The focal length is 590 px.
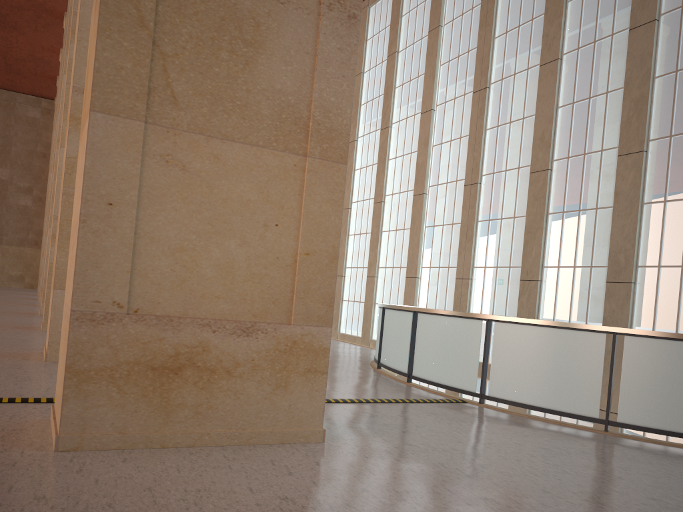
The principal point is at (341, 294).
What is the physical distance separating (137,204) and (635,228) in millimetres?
13668

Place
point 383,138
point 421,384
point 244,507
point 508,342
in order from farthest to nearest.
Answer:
point 383,138 → point 421,384 → point 508,342 → point 244,507

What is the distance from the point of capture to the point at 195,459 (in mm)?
6207

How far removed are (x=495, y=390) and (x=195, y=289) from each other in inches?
268

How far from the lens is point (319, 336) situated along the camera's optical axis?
7.38m

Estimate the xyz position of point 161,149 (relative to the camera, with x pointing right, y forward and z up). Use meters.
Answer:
(-1.97, 6.45, 1.59)

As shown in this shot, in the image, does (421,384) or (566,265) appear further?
(421,384)

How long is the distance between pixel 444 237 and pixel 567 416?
13703 mm

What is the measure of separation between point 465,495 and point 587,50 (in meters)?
16.3

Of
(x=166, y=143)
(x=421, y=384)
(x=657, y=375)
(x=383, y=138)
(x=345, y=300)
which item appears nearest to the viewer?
(x=166, y=143)

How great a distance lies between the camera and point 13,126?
52.5 metres

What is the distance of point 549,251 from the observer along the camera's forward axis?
18395 mm

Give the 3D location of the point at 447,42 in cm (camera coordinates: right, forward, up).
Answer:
(435, 2411, 1031)

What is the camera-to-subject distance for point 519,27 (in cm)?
2040

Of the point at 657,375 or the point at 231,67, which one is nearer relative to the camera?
the point at 231,67

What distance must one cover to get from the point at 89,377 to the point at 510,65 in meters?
19.0

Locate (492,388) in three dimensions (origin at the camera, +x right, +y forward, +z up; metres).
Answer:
(2.91, 11.36, -1.80)

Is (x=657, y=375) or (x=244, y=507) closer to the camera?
(x=244, y=507)

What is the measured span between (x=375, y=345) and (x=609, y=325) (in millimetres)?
12408

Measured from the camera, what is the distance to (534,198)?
18.9m

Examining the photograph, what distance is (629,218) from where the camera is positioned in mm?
15813

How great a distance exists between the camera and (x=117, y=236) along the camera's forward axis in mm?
6242

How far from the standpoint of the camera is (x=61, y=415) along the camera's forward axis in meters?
6.07
